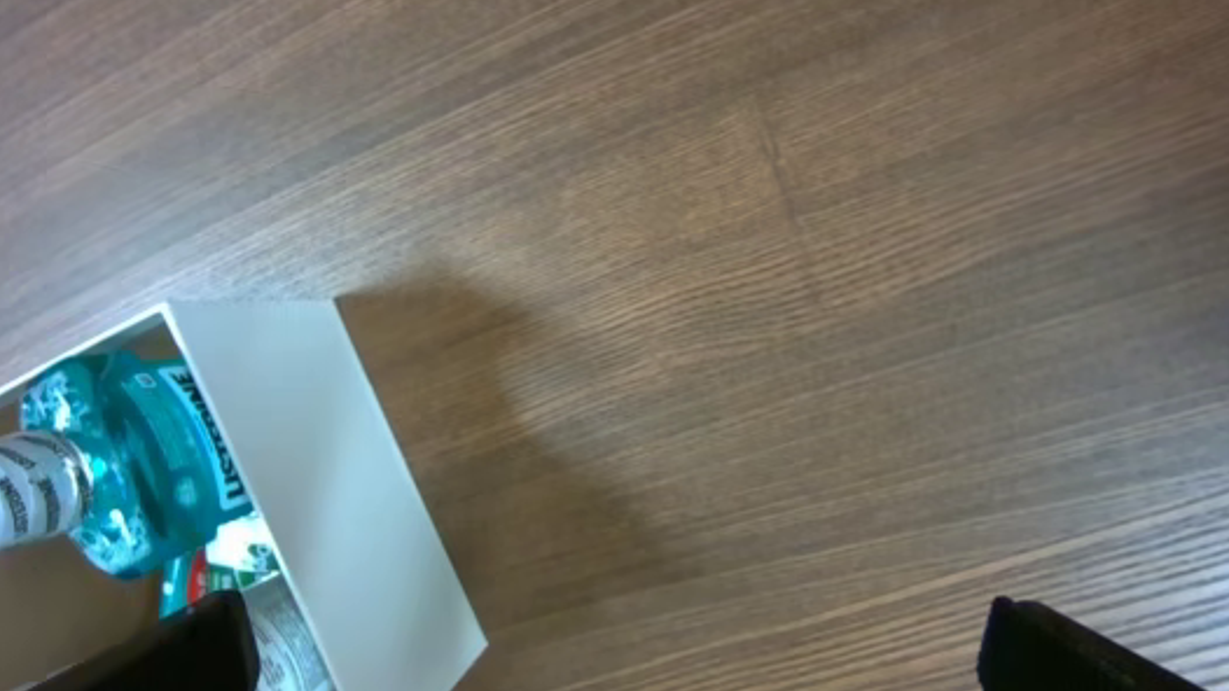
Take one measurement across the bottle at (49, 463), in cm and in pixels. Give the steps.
True size ≈ 5.7 cm
Edge pixels: (21, 406), (101, 567)
Size in pixels = √((101 - 21)² + (567 - 406)²) = 180 px
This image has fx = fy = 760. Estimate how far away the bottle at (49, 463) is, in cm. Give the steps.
Distance = focal length × true size / size in pixels = 760 × 5.7 / 180 = 24.1 cm
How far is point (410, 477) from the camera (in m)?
0.364
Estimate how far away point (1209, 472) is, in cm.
30.2
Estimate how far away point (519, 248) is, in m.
0.348
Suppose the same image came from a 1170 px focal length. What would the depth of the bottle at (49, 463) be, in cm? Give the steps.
Distance = focal length × true size / size in pixels = 1170 × 5.7 / 180 = 37.0 cm
